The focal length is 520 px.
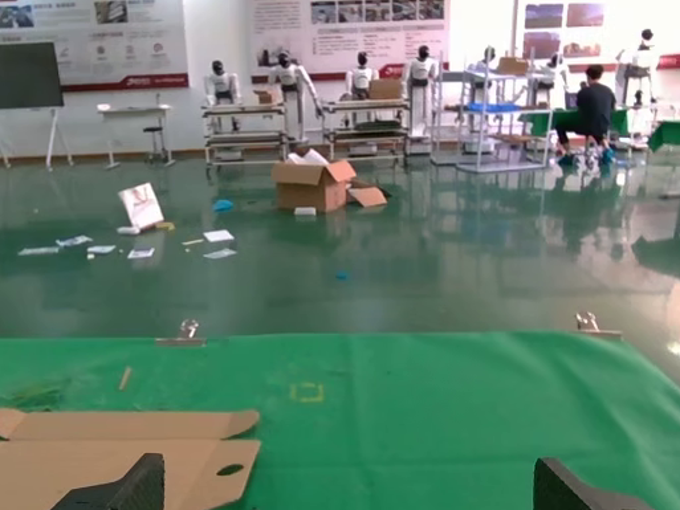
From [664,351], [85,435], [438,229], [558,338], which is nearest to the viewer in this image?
[85,435]

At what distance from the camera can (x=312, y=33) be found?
21.580ft

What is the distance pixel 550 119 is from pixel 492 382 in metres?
5.97

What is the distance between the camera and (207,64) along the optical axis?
21.611ft

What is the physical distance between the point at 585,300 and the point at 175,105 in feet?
18.57

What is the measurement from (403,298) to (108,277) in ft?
6.08

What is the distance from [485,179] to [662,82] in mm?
2622

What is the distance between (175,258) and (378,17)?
4544mm

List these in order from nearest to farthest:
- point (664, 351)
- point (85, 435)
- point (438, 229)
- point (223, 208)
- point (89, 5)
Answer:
point (85, 435) < point (664, 351) < point (438, 229) < point (223, 208) < point (89, 5)

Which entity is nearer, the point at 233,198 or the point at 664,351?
the point at 664,351

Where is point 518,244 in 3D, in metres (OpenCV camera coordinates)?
(1.336, -0.081, 3.939)

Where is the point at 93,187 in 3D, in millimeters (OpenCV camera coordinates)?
(-2637, -724, 5422)

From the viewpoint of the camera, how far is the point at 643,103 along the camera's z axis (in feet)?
20.41

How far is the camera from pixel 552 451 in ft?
1.71

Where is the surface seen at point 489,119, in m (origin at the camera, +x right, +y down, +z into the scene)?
(1.919, -1.739, 6.713)

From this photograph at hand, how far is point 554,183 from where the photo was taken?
19.279ft

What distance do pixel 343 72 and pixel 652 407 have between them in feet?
21.95

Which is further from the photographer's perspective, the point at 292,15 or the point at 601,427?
the point at 292,15

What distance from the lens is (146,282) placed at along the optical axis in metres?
3.15

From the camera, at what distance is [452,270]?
11.261 feet

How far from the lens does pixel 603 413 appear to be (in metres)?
0.57

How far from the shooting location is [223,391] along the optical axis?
2.074 feet

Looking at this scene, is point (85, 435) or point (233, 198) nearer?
point (85, 435)
